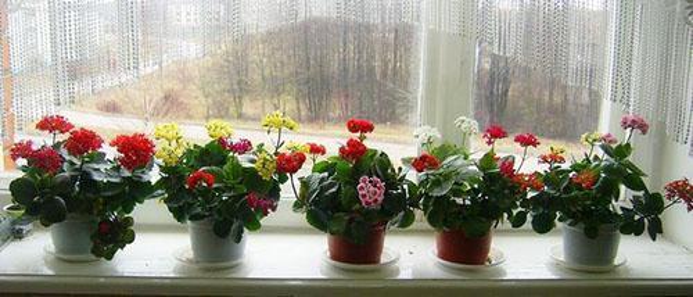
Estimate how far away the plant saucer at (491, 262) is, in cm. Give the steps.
Opposite edges: (433, 259), (505, 257)
True span: about 15.4 cm
Apparent span = sqrt((505 - 433)^2 + (259 - 257)^2) = 72 px
Focal length: about 710 px
Depth = focal length * true span / apparent span = 710 * 15.4 / 72 = 151.9 cm
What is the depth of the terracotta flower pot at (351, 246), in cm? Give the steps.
Opposite edges: (327, 244), (384, 244)
True span: about 11.7 cm
Apparent span = 384 - 327 = 57 px
Depth = focal length * true span / apparent span = 710 * 11.7 / 57 = 145.7 cm
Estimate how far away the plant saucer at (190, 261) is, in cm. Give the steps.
Opposite edges: (174, 252), (241, 264)
True span: about 14.1 cm
Apparent span = sqrt((241 - 174)^2 + (264 - 252)^2) = 68 px
Depth = focal length * true span / apparent span = 710 * 14.1 / 68 = 147.2 cm
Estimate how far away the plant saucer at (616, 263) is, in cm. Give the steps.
Opposite edges: (550, 253), (625, 262)
True span: about 16.6 cm
Apparent span = sqrt((625 - 550)^2 + (262 - 253)^2) = 76 px
Depth = focal length * true span / apparent span = 710 * 16.6 / 76 = 155.1 cm
